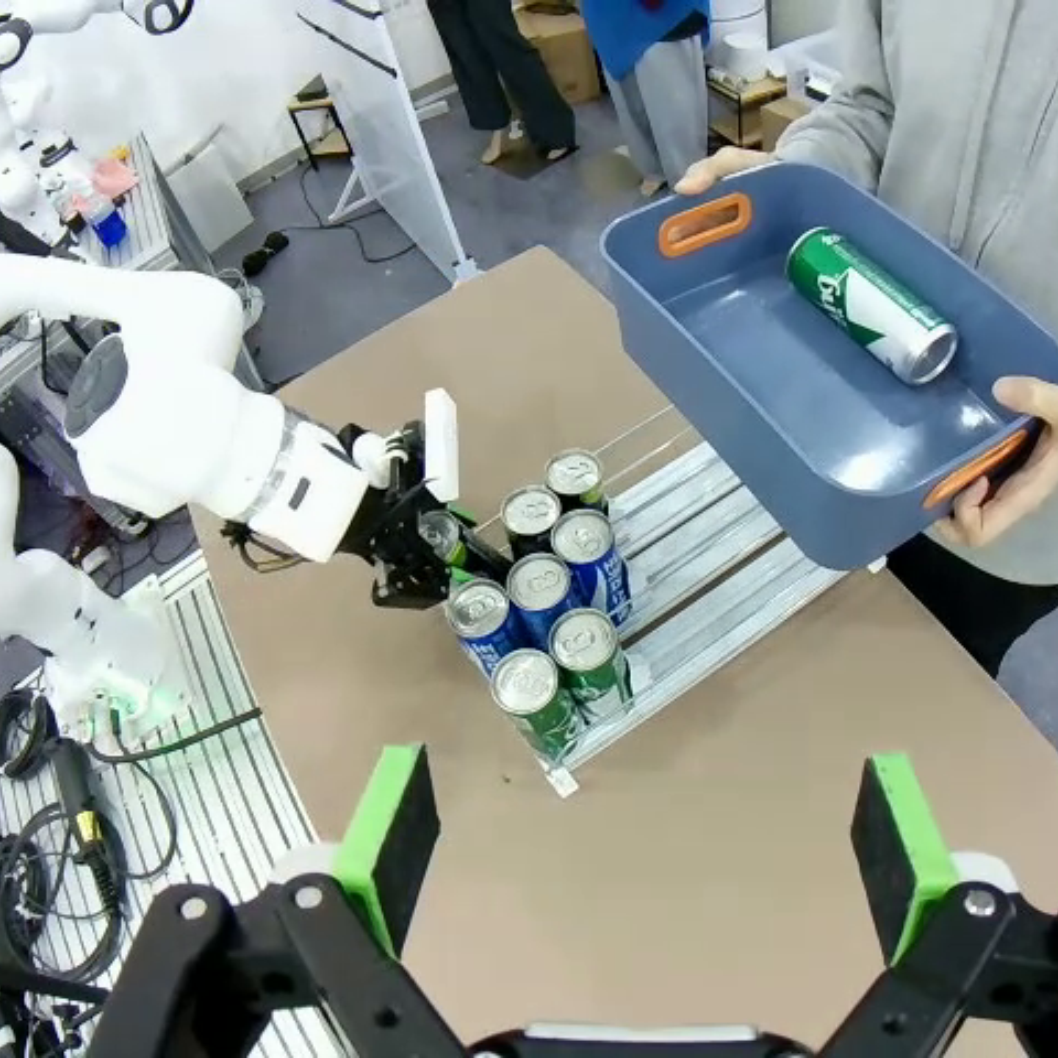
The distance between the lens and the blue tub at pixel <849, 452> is 53 centimeters.
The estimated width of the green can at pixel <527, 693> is 5 centimeters.
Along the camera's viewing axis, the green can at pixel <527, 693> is 58 centimeters out.
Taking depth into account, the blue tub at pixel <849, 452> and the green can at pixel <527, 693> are 29 centimeters apart.
